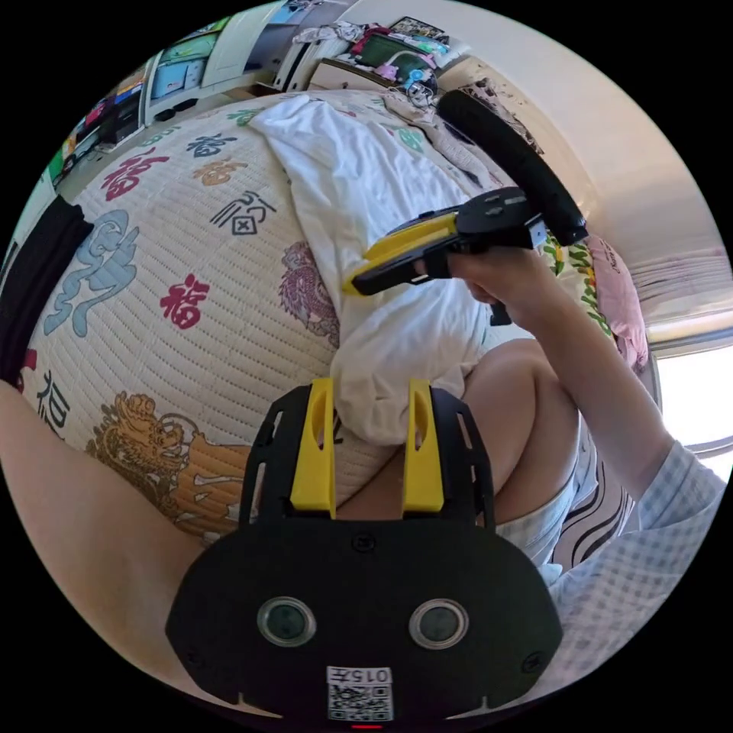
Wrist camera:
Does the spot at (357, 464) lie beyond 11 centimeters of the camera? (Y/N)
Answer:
Y
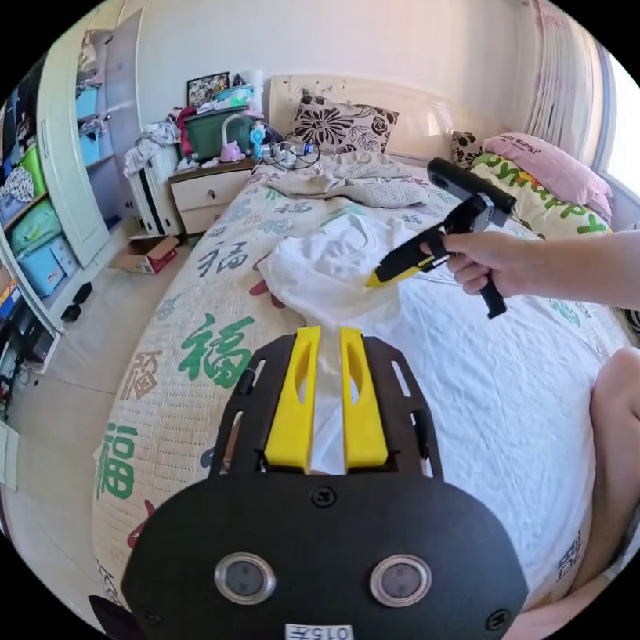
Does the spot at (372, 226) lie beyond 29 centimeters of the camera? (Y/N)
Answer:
Y
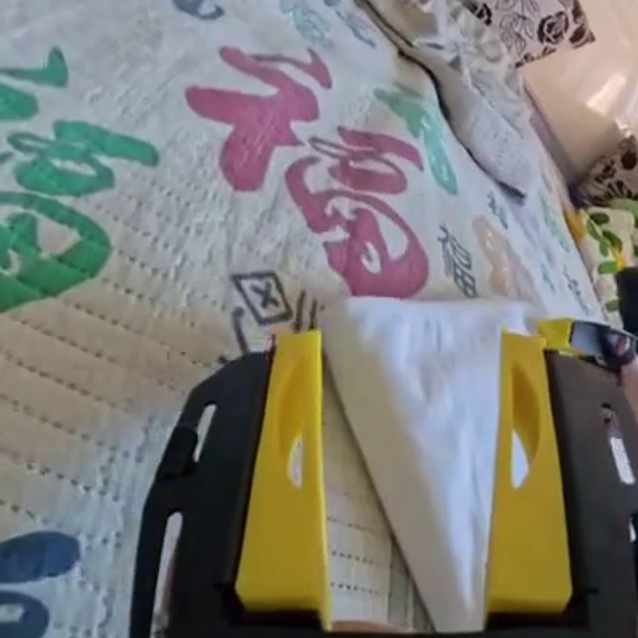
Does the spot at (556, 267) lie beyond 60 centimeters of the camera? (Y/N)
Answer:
Y
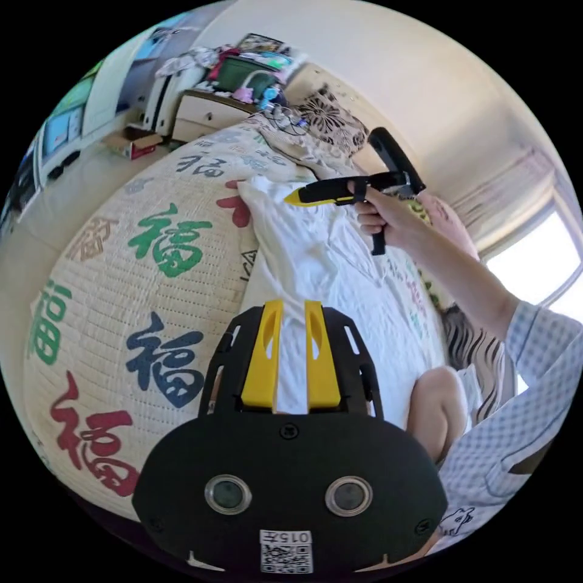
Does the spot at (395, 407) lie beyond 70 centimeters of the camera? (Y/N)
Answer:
N
